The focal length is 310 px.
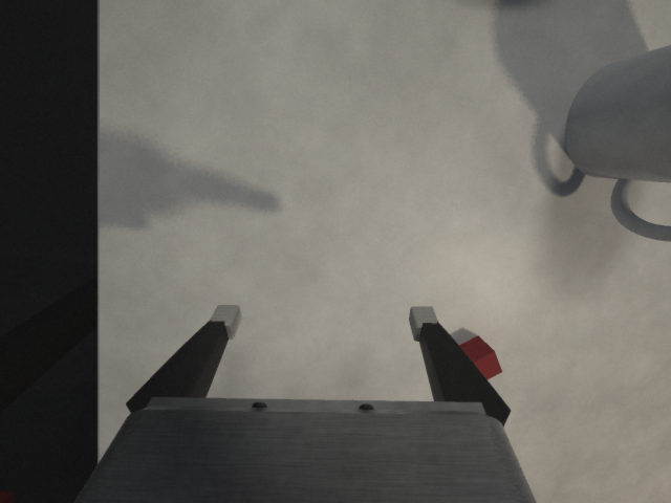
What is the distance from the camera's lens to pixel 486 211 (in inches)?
9.59

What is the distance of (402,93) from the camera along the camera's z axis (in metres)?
0.209

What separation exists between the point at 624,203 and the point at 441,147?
0.137 metres

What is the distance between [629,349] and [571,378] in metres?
0.064

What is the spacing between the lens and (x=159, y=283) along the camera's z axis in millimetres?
222

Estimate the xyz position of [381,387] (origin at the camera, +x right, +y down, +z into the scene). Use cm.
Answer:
(4.1, 12.1, 27.8)

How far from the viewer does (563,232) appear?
26.0cm

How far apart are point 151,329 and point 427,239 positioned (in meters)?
0.219

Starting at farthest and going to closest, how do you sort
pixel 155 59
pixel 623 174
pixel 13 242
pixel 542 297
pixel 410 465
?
pixel 13 242 > pixel 542 297 > pixel 623 174 > pixel 155 59 > pixel 410 465

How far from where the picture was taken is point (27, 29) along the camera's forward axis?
0.660m

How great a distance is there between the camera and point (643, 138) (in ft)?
0.607

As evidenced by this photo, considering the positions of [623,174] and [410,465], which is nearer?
[410,465]

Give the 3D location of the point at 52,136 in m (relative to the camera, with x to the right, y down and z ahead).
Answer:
(-0.654, -0.266, 0.722)

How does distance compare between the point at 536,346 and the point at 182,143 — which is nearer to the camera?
the point at 182,143

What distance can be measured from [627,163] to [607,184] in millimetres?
58

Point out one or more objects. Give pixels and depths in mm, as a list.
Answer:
- block [482,356]: 255 mm

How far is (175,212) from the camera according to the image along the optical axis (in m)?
0.210

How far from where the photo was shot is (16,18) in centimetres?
65.2
